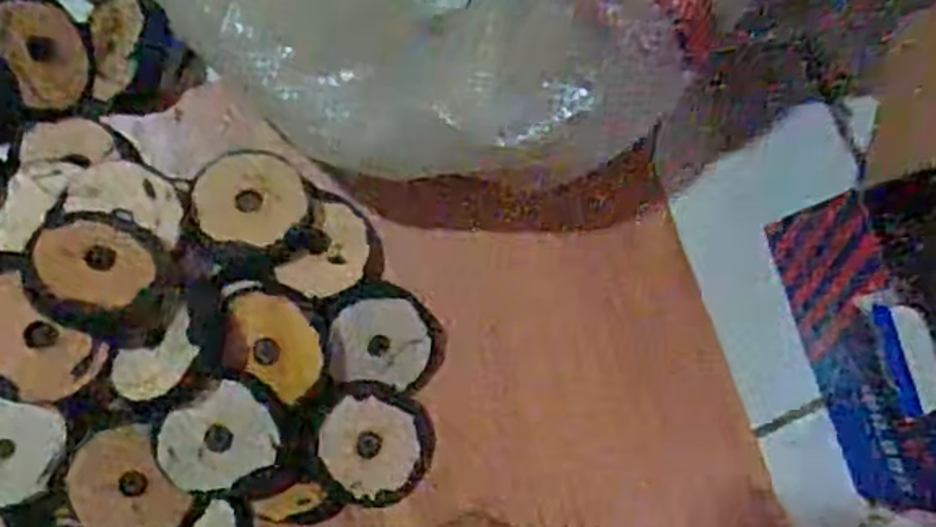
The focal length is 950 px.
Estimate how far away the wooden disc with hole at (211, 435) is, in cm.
37.3
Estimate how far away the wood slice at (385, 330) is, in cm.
41.5
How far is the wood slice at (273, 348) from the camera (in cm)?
38.1
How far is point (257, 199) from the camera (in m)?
0.401
